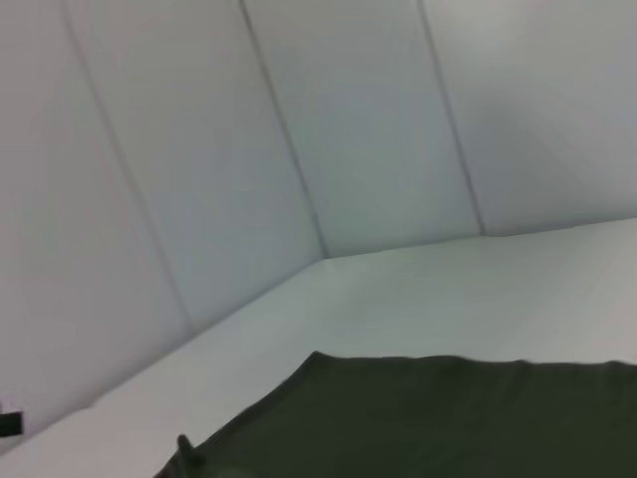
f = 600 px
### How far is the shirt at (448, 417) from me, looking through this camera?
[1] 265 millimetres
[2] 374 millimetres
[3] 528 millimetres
3

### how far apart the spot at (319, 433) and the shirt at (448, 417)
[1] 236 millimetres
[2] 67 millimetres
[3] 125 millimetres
3

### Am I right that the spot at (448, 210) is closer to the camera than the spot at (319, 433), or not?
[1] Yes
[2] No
2

